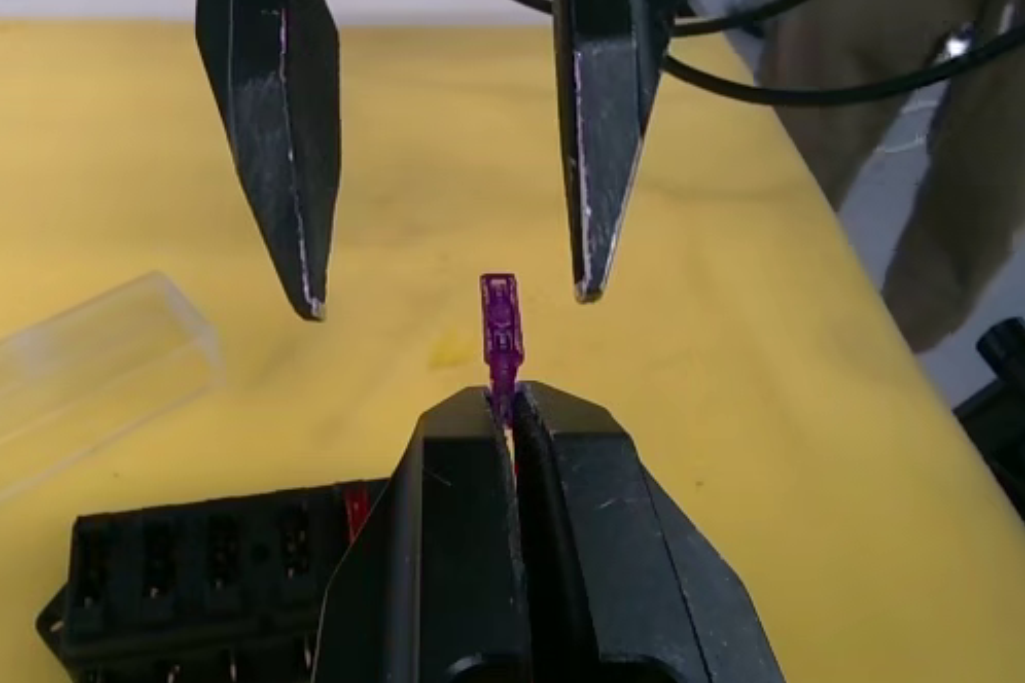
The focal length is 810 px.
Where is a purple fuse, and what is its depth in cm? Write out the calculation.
Pixel: (501, 324)
Opposite edges: (497, 275), (510, 429)
Span in the image = √((510 − 497)² + (429 − 275)²) = 155 px
Physical span ≈ 1.8 cm
Depth = focal length × physical span ÷ span in the image = 810 × 1.8 ÷ 155 = 9.4 cm
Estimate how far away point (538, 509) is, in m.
0.075
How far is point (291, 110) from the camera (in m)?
0.106
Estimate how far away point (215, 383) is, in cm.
25.8
